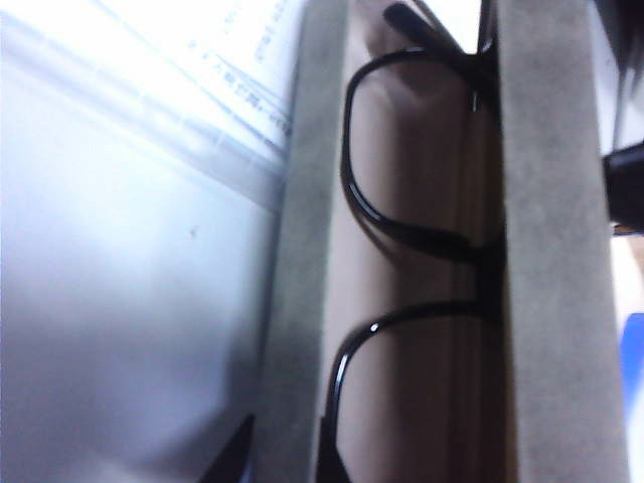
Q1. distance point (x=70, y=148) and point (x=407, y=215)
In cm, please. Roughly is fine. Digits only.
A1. 9

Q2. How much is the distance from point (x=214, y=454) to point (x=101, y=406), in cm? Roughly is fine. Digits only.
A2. 3

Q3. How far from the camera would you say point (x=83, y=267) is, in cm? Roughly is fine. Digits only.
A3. 10

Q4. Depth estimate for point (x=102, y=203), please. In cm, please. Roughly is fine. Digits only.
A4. 10

